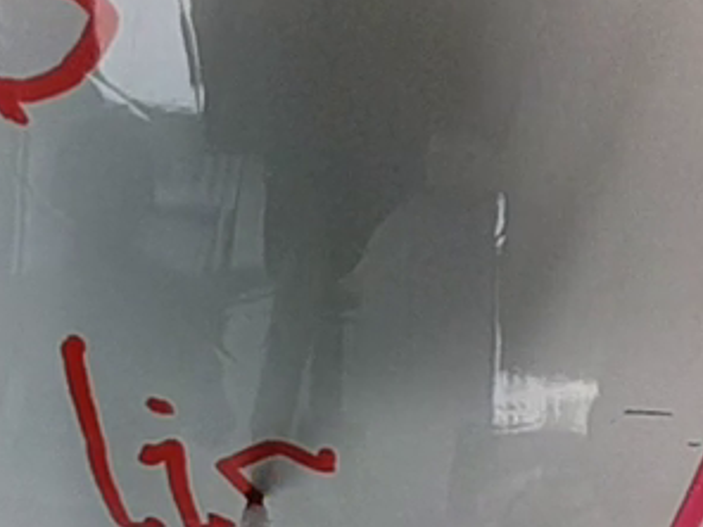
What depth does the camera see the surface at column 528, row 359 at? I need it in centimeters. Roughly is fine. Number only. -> 13
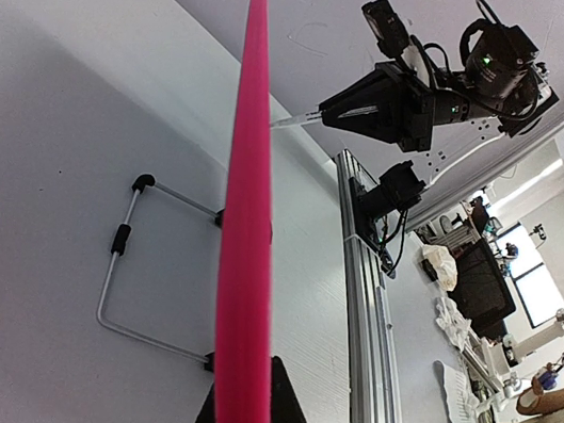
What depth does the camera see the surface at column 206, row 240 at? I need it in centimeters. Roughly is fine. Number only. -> 36
